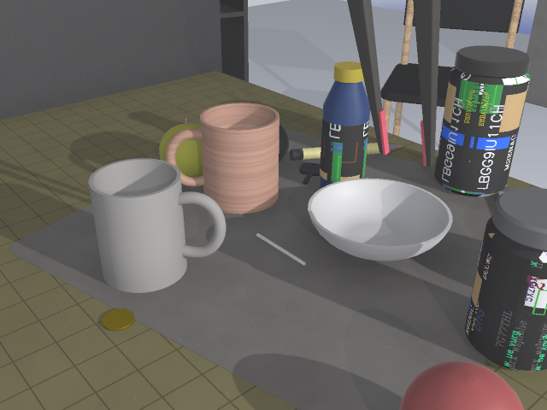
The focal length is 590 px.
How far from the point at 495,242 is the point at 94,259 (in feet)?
1.089

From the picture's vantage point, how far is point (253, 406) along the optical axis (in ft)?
1.245

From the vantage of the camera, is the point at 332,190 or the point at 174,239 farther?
the point at 332,190

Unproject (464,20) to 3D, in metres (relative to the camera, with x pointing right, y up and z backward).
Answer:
(0.723, 0.701, -2.273)

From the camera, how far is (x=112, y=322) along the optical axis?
44.5 cm

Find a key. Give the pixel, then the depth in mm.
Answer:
(309, 171), 678 mm

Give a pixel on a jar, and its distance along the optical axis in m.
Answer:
(482, 120), 0.588 m

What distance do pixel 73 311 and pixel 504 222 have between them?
12.62 inches

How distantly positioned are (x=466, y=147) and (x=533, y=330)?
0.262 meters

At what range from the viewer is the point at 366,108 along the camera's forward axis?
0.594m

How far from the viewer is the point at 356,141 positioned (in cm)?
60.4

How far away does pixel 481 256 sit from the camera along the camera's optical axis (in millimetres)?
403

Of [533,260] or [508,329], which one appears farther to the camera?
[508,329]

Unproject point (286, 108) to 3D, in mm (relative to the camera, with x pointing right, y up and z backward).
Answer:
(19, 143, -875)

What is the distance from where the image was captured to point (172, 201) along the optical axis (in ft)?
1.511

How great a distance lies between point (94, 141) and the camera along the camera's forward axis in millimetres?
759

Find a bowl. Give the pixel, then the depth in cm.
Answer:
(379,218), 58.2 cm

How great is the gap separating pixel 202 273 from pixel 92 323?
10.1 centimetres

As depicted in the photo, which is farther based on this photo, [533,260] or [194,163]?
[194,163]

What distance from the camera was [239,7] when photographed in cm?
168.0
